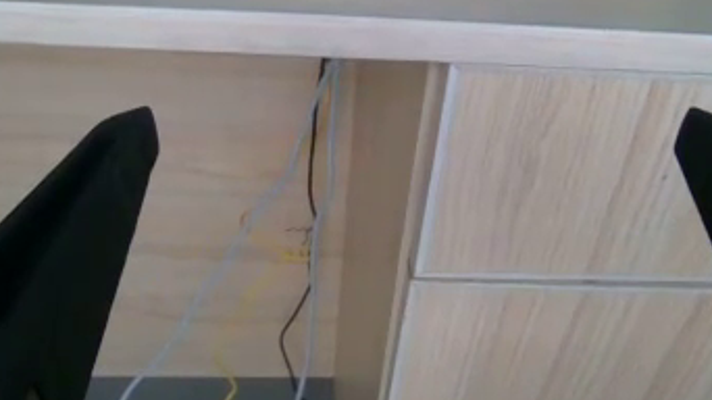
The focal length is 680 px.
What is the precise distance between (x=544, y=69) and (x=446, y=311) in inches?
6.47

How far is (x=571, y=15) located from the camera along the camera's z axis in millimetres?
261

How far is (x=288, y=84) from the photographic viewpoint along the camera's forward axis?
82.3 cm

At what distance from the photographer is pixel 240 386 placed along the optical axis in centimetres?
117.8

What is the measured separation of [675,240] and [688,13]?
127 mm

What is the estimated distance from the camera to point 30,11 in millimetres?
248

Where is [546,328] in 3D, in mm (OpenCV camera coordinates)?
(109, 74, 396)

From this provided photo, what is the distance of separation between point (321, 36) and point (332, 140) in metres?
0.622

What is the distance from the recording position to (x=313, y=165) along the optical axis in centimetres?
89.7

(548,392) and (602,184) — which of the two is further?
(548,392)

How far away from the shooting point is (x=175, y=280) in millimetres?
1042

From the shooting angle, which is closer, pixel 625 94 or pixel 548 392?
pixel 625 94

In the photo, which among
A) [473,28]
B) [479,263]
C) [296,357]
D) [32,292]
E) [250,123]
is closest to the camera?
[32,292]

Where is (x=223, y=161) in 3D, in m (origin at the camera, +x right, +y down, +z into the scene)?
(-0.175, -0.050, 0.900)

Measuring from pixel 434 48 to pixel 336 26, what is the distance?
0.037 metres

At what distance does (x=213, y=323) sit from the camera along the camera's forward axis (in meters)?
1.112

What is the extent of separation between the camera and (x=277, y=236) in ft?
3.220

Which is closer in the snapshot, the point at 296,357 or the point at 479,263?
the point at 479,263

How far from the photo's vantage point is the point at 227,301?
1076mm

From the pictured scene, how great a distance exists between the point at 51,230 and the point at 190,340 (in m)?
1.094

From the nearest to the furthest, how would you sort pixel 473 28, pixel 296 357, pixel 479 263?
1. pixel 473 28
2. pixel 479 263
3. pixel 296 357

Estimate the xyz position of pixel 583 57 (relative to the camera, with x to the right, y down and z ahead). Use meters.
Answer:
(0.087, -0.054, 0.256)

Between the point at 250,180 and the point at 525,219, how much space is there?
2.076ft
